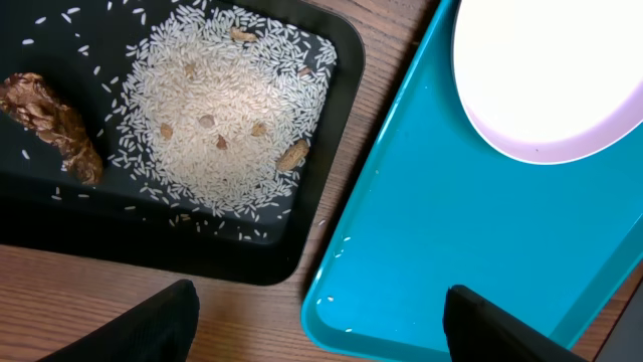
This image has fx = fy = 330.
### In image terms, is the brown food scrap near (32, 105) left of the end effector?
Yes.

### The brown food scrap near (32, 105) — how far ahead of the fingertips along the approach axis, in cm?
11.8 centimetres from the fingertips.

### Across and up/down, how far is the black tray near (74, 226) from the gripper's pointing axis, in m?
The gripper should go 0.178 metres to the left and 0.059 metres down.

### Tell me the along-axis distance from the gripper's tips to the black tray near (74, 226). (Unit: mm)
Roughly 124 millimetres ahead of the tips.

